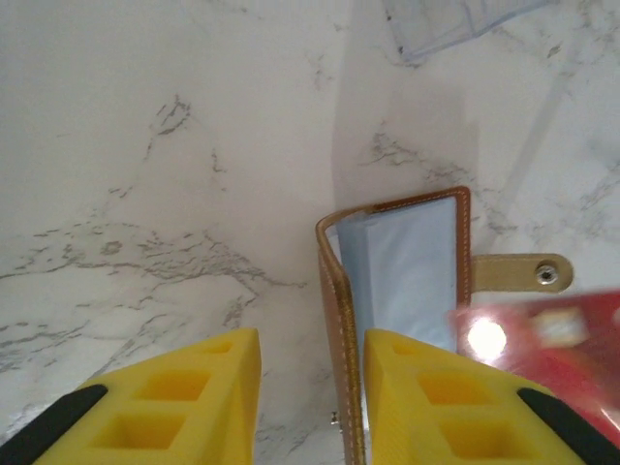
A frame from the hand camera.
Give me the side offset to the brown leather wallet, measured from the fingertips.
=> 4.5 inches right
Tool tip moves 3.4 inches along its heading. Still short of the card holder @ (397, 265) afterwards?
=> no
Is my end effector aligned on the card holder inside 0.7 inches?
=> no
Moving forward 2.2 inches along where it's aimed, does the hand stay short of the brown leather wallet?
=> yes
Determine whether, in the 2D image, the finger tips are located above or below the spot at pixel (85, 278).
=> below
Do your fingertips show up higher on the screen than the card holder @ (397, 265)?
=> no
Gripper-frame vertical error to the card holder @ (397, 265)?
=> 0.8 inches down
